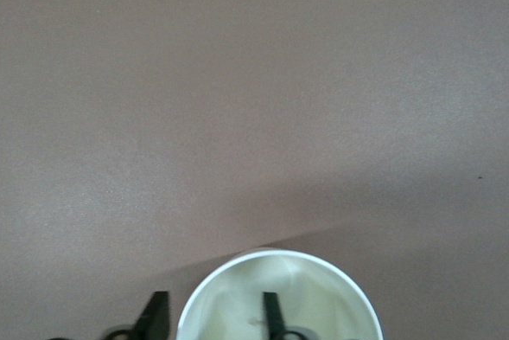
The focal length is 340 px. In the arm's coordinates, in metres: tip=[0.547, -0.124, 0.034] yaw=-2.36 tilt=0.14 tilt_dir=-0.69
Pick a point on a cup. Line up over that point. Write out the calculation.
Cup: pixel (324, 289)
Going straight down, the gripper lands at: (217, 309)
Offset right in the image ~ 0.059 m
Offset up in the image ~ 0.011 m
Image right, in the arm's axes = (cos(yaw), sin(yaw)) = (cos(-2.36), sin(-2.36)) = (-0.710, -0.704)
Image up, in the arm's axes = (-sin(yaw), cos(yaw)) = (0.704, -0.710)
Move = offset right * image right + offset up * image up = 0.059 * (-0.710, -0.704) + 0.011 * (0.704, -0.710) = (-0.034, -0.049) m
New position = tip + move = (0.547, -0.124) + (-0.034, -0.049) = (0.513, -0.173) m
Distance to move = sqrt((-0.034)**2 + (-0.049)**2) = 0.060 m
Lined up to begin with (within 0.02 m)? 0.060 >= 0.02, so no
